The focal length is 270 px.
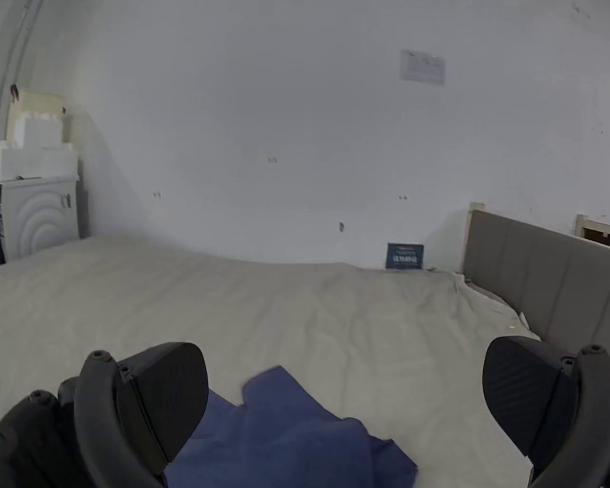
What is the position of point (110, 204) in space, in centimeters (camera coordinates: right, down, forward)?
(-119.1, -19.7, 138.1)

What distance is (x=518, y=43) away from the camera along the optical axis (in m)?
0.848

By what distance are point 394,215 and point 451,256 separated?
36.1 cm

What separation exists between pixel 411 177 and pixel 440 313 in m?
0.652

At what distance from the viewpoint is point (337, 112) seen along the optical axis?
110.4cm

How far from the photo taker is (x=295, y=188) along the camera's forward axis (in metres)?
1.211

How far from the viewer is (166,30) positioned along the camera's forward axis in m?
1.094

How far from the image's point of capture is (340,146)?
1139mm

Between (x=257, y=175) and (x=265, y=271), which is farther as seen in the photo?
(x=257, y=175)

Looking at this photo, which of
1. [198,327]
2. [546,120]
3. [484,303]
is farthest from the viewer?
[546,120]

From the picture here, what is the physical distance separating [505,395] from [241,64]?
56.35 inches

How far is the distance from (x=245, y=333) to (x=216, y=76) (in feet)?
3.843

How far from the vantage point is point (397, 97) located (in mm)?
1046

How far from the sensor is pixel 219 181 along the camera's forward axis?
1.252 metres

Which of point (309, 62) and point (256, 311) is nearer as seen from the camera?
point (256, 311)

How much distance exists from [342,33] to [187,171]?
101.1 cm

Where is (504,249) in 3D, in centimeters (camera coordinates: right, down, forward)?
(66.7, 3.6, 74.8)

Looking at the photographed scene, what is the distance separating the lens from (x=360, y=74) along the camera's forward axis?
1043 mm

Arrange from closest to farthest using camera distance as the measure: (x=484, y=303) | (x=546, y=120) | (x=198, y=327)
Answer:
(x=198, y=327), (x=484, y=303), (x=546, y=120)

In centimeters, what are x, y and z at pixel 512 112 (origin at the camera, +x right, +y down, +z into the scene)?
(102.2, -64.6, 96.5)

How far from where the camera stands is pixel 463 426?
353mm

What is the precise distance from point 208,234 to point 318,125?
747mm

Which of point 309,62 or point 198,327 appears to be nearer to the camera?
point 198,327
